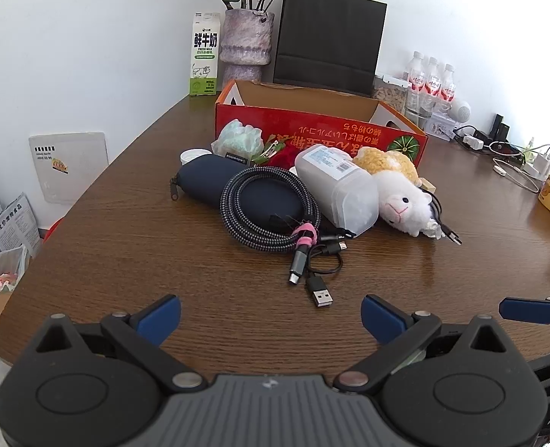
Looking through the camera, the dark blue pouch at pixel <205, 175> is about 27.8cm away.
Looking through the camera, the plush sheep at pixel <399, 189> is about 27.2cm away.
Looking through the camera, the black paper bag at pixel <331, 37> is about 58.2cm away.
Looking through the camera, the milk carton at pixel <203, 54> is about 61.7cm away.
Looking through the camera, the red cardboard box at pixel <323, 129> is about 38.0cm away.
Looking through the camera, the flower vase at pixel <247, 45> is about 58.4cm away.
